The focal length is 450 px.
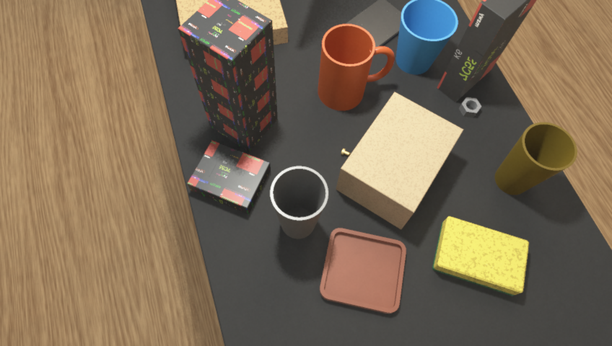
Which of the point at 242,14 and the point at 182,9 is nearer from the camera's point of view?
the point at 242,14

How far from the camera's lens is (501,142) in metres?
0.659

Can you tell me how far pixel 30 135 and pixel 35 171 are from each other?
0.476 feet

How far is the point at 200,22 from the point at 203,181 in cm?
20.9

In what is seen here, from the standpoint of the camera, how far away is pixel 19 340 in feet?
4.173

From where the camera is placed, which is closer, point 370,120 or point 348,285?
point 348,285

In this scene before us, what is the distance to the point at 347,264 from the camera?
1.885 feet

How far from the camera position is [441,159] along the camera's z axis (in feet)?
1.855

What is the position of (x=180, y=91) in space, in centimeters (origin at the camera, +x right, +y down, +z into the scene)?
(-19.1, -12.5, 68.0)

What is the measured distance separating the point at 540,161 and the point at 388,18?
0.331 meters

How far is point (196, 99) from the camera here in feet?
2.213

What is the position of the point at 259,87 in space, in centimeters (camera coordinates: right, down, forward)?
(-5.7, -10.4, 54.6)

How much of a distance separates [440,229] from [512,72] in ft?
4.434

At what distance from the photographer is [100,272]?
1.357m

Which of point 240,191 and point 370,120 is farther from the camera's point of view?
point 370,120

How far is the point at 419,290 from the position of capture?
1.861ft

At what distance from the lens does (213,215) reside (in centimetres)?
60.0
